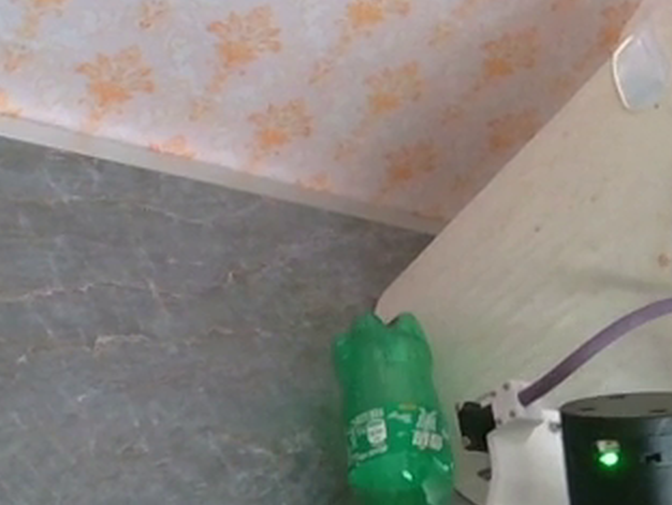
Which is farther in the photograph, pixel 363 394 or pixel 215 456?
pixel 363 394

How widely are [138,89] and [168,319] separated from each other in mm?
178

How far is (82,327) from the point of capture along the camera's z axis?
476mm

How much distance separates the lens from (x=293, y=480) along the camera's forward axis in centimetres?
50.4

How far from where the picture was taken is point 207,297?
0.556m

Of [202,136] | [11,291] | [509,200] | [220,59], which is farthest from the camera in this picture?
[202,136]

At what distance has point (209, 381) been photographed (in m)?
0.510

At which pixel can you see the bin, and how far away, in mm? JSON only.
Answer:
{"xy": [593, 235], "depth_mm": 476}

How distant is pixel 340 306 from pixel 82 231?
0.677 feet

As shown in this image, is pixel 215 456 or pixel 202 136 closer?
pixel 215 456

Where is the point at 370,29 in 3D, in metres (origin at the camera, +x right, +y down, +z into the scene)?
(0.023, -0.160, 0.627)

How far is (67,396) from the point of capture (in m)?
0.440

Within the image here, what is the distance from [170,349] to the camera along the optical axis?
19.97 inches

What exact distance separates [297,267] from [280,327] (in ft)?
0.220

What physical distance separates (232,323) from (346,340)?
0.251 ft

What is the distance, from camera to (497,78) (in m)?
0.715

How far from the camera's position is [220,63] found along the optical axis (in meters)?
0.603

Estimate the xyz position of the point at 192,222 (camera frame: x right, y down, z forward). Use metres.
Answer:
(-0.102, -0.021, 0.594)
